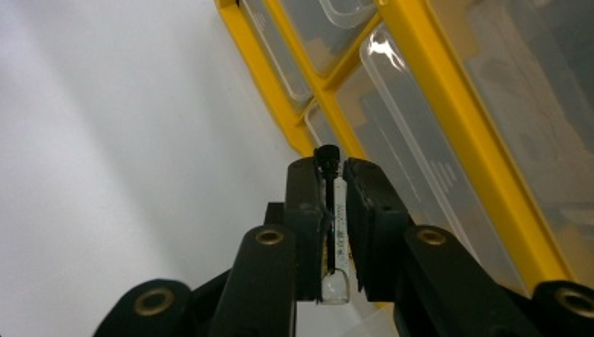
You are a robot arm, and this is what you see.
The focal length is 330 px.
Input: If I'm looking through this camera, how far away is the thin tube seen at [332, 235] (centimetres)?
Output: 8.7 cm
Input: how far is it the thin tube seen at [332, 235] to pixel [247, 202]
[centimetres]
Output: 21.8 cm
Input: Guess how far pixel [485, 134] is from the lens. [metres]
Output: 0.102 m
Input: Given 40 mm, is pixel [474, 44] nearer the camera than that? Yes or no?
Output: no
